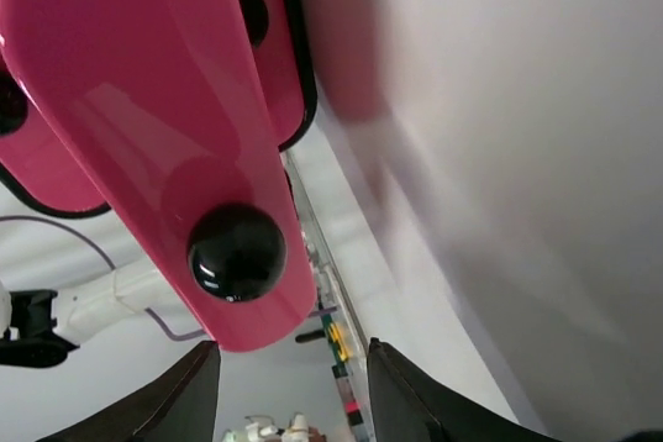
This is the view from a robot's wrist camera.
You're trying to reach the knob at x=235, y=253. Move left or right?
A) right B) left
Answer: B
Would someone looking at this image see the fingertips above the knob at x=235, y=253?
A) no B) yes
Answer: A
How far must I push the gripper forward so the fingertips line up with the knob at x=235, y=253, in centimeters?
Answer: 1.3 centimeters
